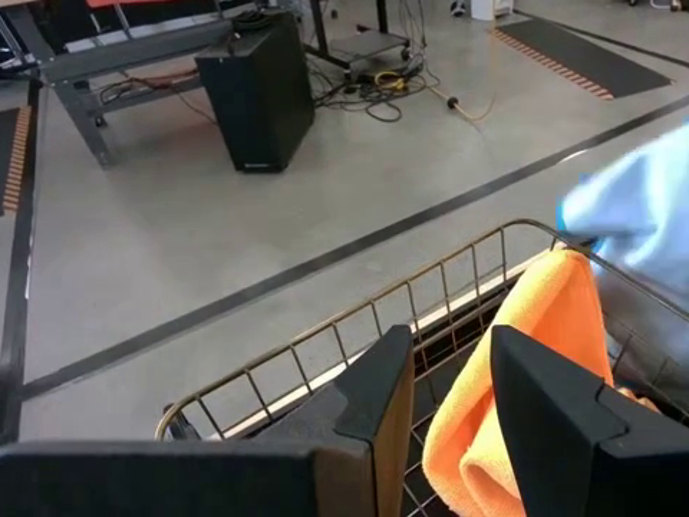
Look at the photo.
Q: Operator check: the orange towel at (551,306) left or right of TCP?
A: Right
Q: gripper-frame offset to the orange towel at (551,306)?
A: Right by 3.2 in, down by 2.9 in and forward by 7.0 in
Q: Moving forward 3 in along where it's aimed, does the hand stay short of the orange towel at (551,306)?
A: Yes
